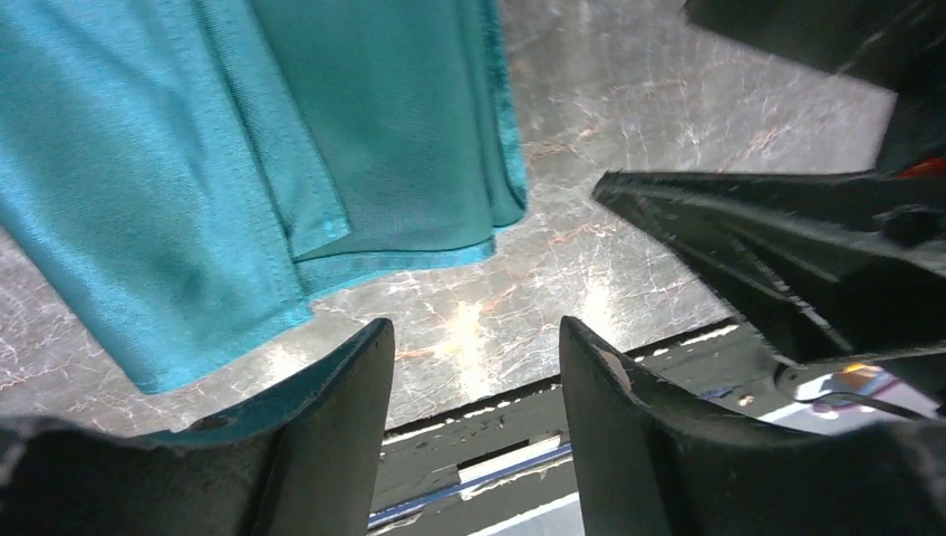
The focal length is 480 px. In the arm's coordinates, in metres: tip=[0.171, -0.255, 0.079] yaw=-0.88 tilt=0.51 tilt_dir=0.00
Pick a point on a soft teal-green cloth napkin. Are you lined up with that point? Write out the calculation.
Soft teal-green cloth napkin: at (261, 147)
Going straight down, the gripper lands at: (426, 248)
Error right in the picture ~ -0.054 m
Error up in the picture ~ 0.046 m
Picture right, in the arm's axes = (cos(yaw), sin(yaw)) = (cos(-0.88), sin(-0.88)) = (0.637, -0.771)
Picture up, in the arm's axes = (-sin(yaw), cos(yaw)) = (0.771, 0.637)
Move = error right * picture right + error up * picture up = -0.054 * (0.637, -0.771) + 0.046 * (0.771, 0.637) = (0.001, 0.071) m
Goal = tip + move = (0.171, -0.255) + (0.001, 0.071) = (0.172, -0.184) m
Distance to move = sqrt(0.001**2 + 0.071**2) = 0.071 m
Lined up (within 0.02 m)? 0.071 >= 0.02, so no
